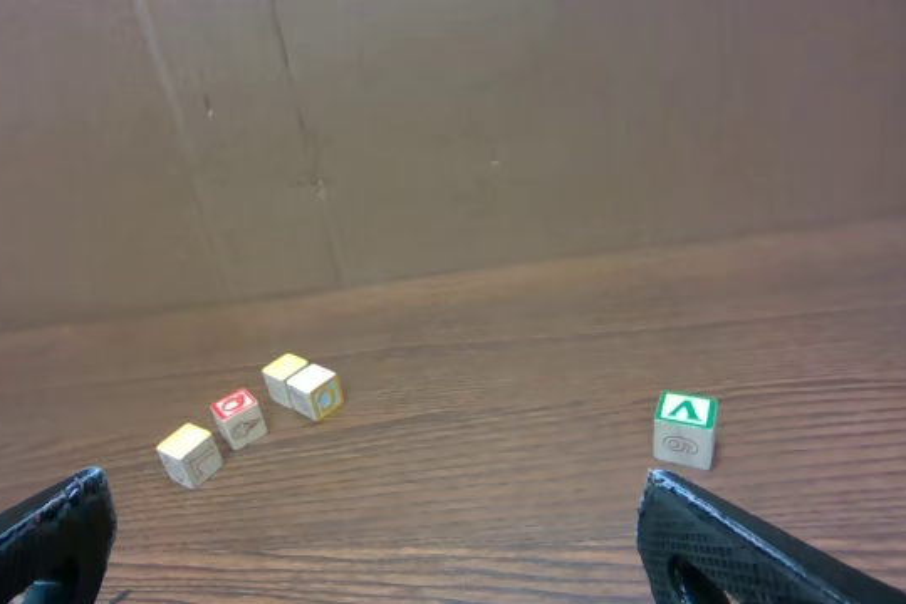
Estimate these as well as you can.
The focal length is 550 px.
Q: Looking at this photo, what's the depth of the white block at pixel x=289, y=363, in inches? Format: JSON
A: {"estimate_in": 18}
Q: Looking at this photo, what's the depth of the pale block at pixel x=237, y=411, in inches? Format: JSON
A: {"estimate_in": 16}
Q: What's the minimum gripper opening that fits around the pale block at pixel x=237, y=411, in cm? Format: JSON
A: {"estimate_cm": 3}
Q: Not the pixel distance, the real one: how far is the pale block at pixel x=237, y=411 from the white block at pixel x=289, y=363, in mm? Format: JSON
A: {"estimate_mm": 65}
